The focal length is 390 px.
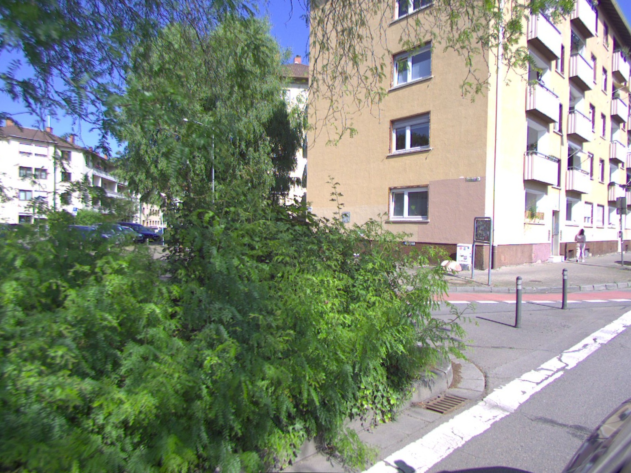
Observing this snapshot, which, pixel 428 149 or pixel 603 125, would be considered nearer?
pixel 428 149

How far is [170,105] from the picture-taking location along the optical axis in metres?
1.72

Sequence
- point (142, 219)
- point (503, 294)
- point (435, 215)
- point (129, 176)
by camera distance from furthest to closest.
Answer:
point (129, 176) → point (435, 215) → point (503, 294) → point (142, 219)

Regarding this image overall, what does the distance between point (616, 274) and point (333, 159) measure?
1210 centimetres

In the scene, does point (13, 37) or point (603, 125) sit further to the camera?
point (603, 125)

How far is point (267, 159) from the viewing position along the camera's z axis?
26.9m

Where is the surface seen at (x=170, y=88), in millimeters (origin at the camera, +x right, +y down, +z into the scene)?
(-604, -595, 1601)

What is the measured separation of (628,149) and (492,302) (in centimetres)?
2753

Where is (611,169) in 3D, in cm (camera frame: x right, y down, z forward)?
(1950, -428, 2671)

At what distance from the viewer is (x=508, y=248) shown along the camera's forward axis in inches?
609

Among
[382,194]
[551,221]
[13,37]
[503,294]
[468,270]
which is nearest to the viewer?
[13,37]

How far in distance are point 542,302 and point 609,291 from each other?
3.74 meters

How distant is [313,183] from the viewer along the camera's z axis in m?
20.6

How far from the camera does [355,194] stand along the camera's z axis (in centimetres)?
1851

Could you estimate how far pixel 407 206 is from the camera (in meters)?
16.6

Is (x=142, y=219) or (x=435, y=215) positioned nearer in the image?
(x=142, y=219)

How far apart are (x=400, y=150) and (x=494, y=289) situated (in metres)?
7.91

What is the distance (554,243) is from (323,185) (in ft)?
37.2

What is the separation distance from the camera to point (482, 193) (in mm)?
14240

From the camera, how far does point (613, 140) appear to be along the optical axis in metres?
26.9

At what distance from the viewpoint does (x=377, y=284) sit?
11.1 metres

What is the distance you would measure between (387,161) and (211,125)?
1559 centimetres

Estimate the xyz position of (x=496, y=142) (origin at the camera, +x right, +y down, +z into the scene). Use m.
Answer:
(6.53, -3.26, 14.42)
